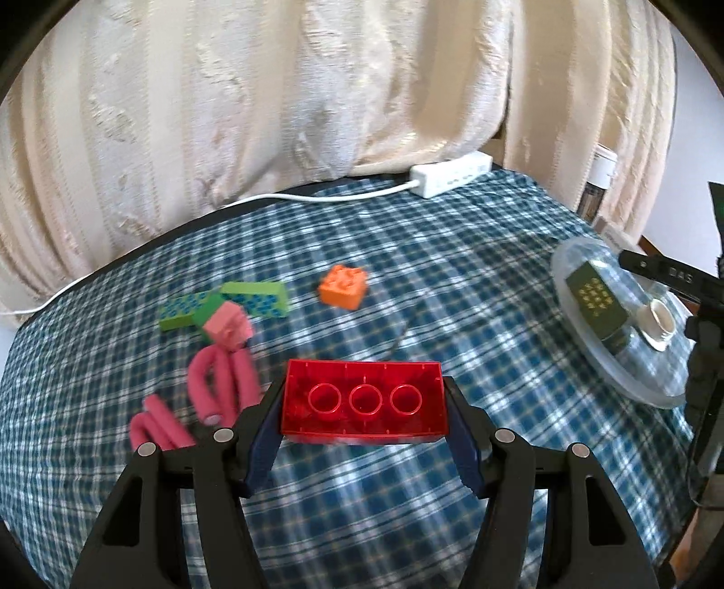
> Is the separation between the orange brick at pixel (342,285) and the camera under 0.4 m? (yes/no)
Yes
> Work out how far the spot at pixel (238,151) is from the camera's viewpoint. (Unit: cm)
34.1 cm
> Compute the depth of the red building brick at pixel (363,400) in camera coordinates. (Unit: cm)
10.3 cm
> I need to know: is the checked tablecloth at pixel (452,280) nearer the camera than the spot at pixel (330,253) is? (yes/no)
Yes
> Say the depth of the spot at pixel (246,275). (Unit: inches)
11.4 in
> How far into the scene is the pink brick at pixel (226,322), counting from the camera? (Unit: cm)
20.4 cm
